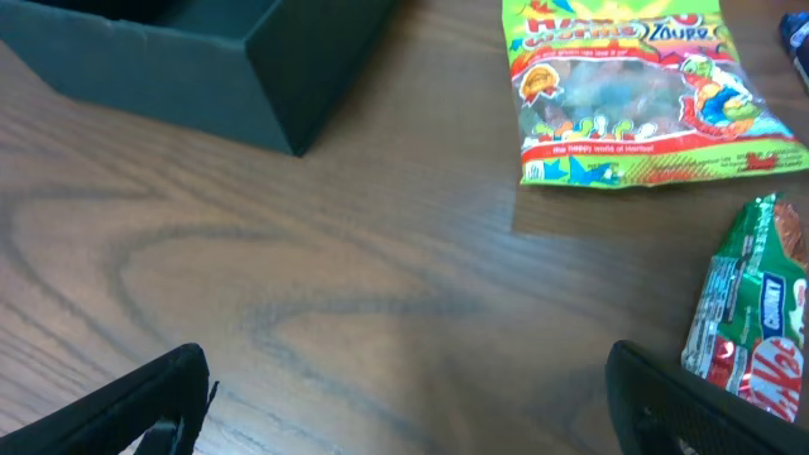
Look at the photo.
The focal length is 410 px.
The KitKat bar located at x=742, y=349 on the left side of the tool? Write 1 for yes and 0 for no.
0
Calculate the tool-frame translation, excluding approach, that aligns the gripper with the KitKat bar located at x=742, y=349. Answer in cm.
13 centimetres to the right, then 4 centimetres down
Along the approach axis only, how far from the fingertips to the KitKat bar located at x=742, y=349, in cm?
5 centimetres
